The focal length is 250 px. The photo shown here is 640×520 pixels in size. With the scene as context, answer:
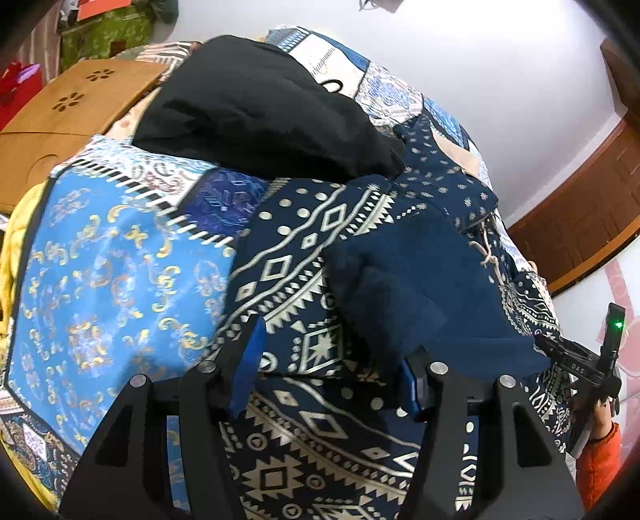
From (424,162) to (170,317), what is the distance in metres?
0.318

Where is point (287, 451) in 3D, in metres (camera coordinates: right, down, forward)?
(-0.020, 0.117, 0.115)

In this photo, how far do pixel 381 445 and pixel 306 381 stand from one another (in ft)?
0.199

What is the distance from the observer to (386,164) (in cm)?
20.2

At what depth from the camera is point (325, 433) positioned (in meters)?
0.113

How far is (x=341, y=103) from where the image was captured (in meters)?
0.187

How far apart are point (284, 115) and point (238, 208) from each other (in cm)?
8.4

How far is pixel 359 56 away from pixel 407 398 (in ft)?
2.395

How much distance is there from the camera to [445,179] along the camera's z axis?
23.6cm

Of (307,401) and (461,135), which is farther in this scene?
(461,135)

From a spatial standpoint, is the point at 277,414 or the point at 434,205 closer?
the point at 277,414

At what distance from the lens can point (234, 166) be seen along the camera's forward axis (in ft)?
0.644

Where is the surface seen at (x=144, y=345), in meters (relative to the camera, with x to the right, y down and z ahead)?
(-0.101, 0.050, 0.109)

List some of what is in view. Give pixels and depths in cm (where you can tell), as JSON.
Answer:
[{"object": "wooden door", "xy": [580, 216]}, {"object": "black garment", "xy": [264, 108], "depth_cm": 16.2}]

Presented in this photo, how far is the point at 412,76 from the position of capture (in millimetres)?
1029

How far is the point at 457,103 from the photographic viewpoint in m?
1.111

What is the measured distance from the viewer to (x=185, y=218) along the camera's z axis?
0.503 feet

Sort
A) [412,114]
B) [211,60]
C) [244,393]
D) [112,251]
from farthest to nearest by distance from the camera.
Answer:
[412,114] → [211,60] → [112,251] → [244,393]
